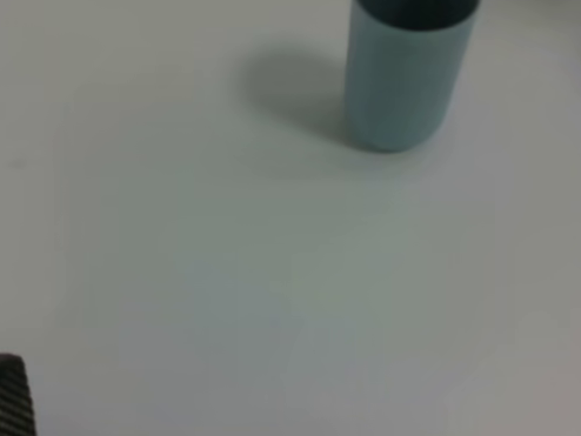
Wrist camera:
- I'd like to know the distance between the spot at (380, 297) and the teal cup at (412, 52). (in metres)
- I'd say 0.125 meters.
- Depth reading at the teal cup at (412, 52) (metres)?
- Its depth is about 0.367 meters.
- Report the depth value at the spot at (364, 413). (in metres)
- About 0.320 meters from the camera.
